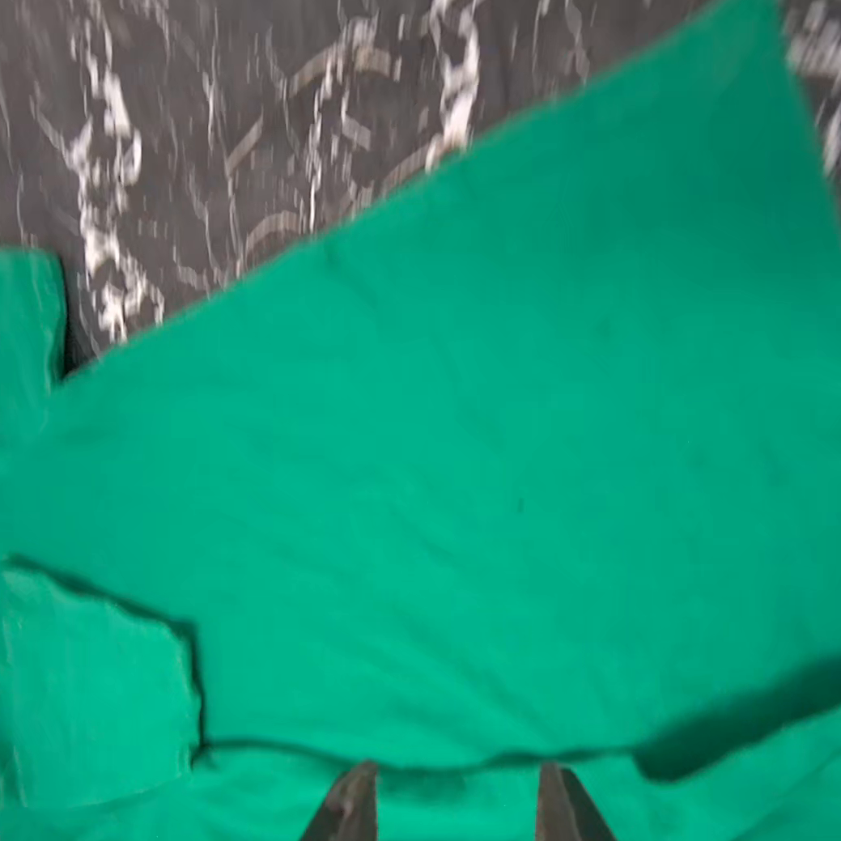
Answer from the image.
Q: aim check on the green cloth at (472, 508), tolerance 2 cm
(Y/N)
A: N
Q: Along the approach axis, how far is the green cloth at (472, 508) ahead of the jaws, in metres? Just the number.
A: 0.154
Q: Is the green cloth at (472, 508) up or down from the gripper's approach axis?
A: down
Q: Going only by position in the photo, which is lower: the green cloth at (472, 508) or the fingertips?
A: the fingertips
